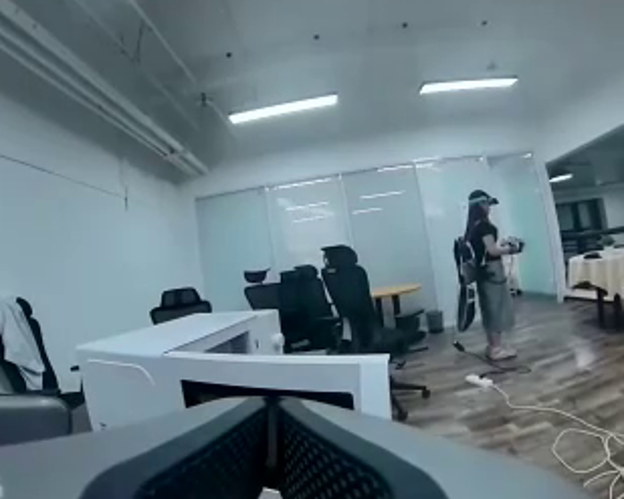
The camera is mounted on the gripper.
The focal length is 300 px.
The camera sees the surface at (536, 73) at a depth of 144.2 in.
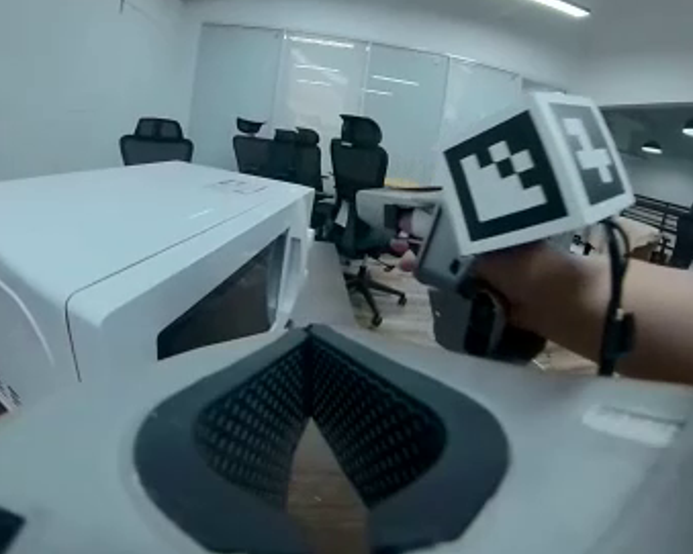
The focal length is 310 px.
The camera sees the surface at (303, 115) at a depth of 134.9 in.
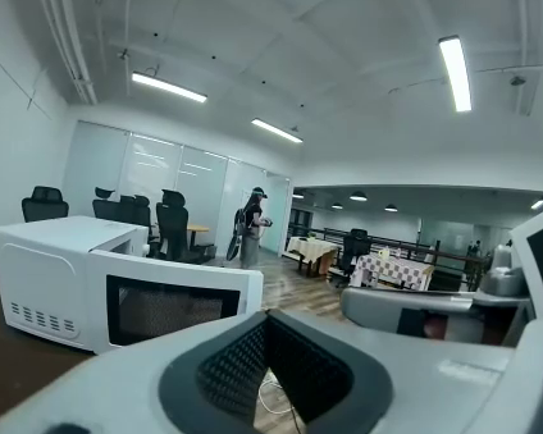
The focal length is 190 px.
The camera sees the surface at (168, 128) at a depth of 140.9 in.
